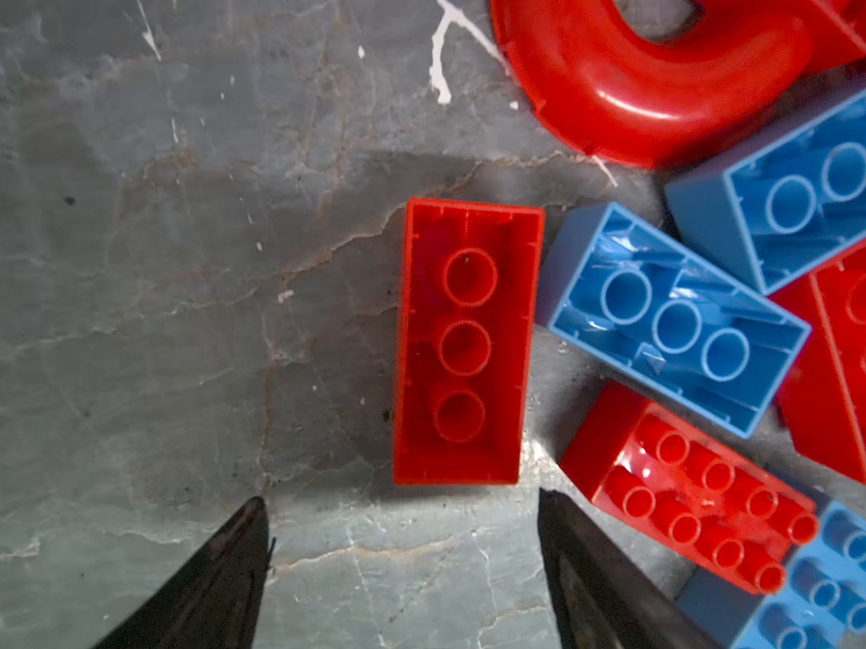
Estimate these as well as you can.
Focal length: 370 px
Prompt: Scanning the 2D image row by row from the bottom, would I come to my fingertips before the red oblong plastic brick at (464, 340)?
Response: yes

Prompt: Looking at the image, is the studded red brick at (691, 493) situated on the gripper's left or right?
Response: right

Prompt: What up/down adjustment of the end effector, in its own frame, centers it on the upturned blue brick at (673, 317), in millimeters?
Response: 43 millimeters up

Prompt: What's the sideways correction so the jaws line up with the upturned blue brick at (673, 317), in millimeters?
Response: 69 millimeters to the right

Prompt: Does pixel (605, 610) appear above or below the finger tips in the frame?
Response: below

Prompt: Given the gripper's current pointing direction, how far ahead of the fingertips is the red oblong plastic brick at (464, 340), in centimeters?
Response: about 1.7 centimeters

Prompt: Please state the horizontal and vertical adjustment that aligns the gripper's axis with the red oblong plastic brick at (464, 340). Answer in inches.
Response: 0.6 inches to the right and 1.6 inches up

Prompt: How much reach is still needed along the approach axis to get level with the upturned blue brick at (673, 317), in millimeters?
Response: about 22 millimeters

